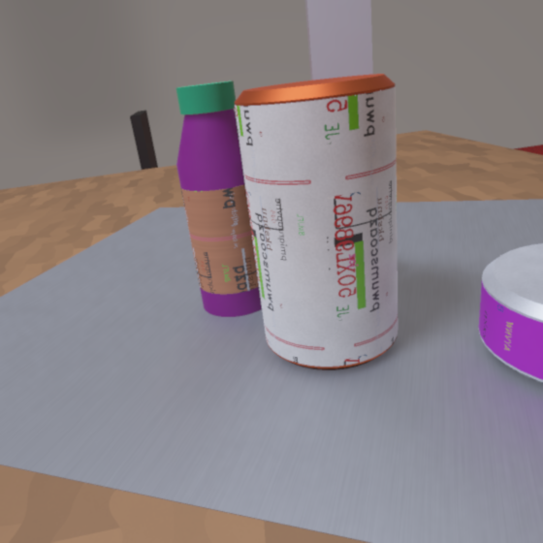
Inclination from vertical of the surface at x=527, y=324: 0 degrees
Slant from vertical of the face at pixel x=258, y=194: 0 degrees
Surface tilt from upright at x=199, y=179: 0 degrees
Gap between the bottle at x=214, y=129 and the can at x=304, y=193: 0.8 in
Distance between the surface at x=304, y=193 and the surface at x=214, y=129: 3.3 in
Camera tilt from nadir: 67 degrees
